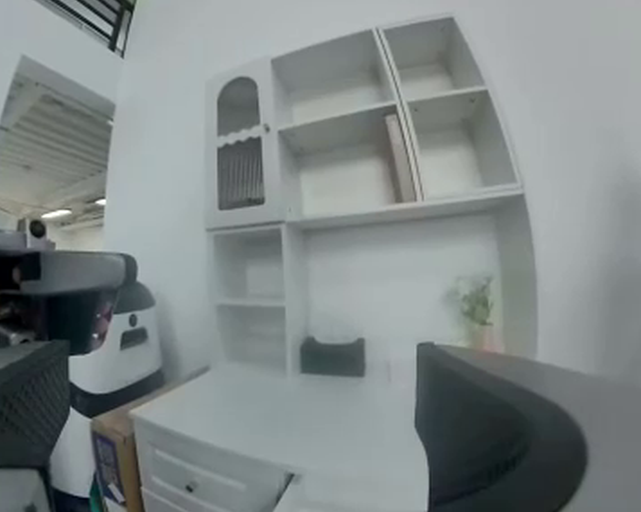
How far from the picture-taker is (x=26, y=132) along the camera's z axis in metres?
1.44

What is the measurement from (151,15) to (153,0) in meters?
0.23

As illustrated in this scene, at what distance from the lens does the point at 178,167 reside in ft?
3.96

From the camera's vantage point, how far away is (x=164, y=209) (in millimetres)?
1217

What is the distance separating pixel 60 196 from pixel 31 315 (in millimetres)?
4989

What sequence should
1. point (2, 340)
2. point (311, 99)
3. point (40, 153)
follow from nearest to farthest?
point (2, 340) → point (311, 99) → point (40, 153)

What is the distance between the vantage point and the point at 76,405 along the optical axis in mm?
621

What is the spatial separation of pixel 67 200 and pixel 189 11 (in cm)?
394.8

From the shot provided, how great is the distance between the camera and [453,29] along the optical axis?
2.574 feet

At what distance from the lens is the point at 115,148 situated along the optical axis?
4.399 feet

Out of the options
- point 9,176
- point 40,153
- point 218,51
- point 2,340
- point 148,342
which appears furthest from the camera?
point 9,176

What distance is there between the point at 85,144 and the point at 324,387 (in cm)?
314.6

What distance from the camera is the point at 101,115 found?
56.22 inches

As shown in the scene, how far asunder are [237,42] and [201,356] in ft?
5.42

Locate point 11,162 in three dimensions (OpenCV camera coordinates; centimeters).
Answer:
(-369.0, -103.4, 178.3)

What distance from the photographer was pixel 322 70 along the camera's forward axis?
38.66 inches

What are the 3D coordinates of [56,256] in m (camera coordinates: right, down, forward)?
(-0.166, 0.007, 0.121)

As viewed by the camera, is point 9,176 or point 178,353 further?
point 9,176

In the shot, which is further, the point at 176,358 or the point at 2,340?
the point at 176,358

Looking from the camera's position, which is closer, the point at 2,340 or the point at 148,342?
the point at 2,340

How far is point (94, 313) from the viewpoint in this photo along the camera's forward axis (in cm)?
15.6

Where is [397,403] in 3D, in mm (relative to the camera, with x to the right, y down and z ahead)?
(208, 372, 685)

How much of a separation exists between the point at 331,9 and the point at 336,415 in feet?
5.41
